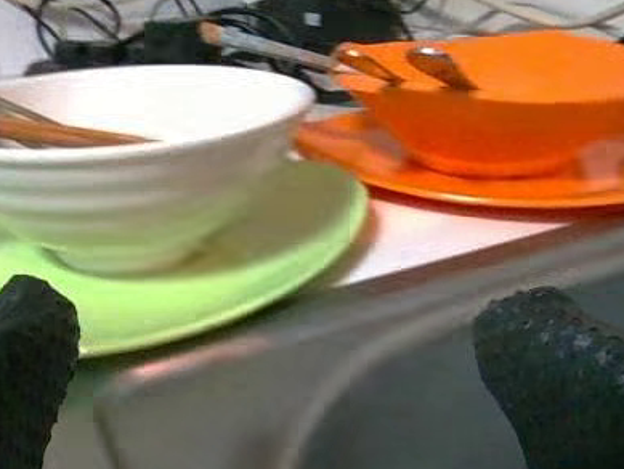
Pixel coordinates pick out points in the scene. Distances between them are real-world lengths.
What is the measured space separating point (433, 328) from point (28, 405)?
0.604 feet

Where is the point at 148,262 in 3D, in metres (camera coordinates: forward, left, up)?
(0.246, 0.064, -0.011)

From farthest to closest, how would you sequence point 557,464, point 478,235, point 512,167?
point 512,167 → point 478,235 → point 557,464

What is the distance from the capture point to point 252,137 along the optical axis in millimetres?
218

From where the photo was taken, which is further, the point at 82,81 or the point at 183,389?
the point at 82,81

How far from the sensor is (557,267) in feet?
0.933

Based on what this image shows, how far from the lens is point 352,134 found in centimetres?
43.3

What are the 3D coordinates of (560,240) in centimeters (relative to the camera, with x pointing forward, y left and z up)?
(30.4, -11.2, -0.3)

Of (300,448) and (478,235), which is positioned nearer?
(300,448)

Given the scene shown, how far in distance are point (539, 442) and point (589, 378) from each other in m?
0.015

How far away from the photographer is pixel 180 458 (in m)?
0.167

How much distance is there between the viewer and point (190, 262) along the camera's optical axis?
25.8 cm

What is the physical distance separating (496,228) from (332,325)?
0.122 m

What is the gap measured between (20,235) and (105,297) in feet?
0.140

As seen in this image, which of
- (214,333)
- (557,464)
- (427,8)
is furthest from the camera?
(427,8)

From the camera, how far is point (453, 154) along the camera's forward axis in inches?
13.83

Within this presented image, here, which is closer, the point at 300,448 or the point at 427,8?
the point at 300,448

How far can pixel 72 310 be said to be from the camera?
96mm

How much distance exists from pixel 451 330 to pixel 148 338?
11.4cm

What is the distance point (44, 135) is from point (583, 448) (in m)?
0.230

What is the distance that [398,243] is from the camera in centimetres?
29.8

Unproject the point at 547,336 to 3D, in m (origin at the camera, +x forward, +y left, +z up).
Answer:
(0.089, -0.031, -0.014)

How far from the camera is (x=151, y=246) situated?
9.34 inches
